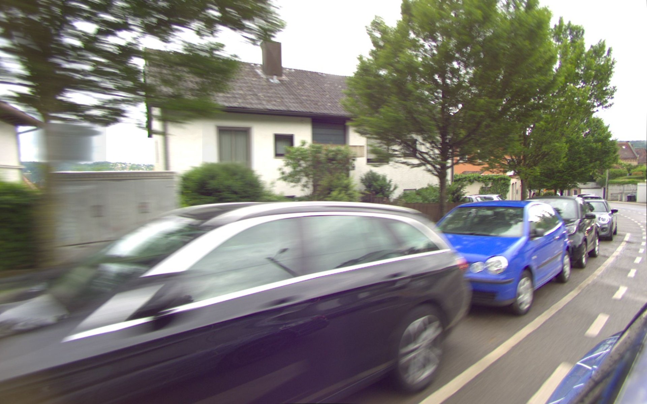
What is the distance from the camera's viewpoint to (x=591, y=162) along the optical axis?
2965 centimetres

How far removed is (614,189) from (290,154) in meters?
71.3

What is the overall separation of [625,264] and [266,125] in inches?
483

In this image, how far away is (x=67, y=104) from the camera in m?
3.83

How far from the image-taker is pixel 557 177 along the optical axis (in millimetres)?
31841

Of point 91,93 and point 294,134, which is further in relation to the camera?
point 294,134

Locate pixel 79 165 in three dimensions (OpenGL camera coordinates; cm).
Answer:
(-433, 56, -603)

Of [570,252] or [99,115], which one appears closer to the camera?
[99,115]

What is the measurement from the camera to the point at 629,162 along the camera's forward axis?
7291 cm

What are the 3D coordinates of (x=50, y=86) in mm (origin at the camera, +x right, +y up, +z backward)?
(-2696, 1076, -3353)

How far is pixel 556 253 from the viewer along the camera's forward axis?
530 centimetres

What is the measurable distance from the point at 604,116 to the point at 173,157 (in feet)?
123

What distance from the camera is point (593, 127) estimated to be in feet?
101

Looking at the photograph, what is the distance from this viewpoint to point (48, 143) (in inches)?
133

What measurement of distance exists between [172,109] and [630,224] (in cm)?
2201

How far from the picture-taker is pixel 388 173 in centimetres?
1764

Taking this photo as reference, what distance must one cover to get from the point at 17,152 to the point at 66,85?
1737 cm

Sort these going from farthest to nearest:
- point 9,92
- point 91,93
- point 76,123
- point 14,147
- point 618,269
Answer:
point 14,147
point 618,269
point 76,123
point 91,93
point 9,92

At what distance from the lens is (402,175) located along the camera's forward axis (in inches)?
712

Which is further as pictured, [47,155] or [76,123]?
[76,123]

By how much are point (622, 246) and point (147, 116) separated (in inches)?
506

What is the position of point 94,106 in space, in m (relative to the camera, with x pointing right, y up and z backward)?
(-2.70, 1.06, -4.02)

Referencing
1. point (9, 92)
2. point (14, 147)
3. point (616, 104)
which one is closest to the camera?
point (9, 92)
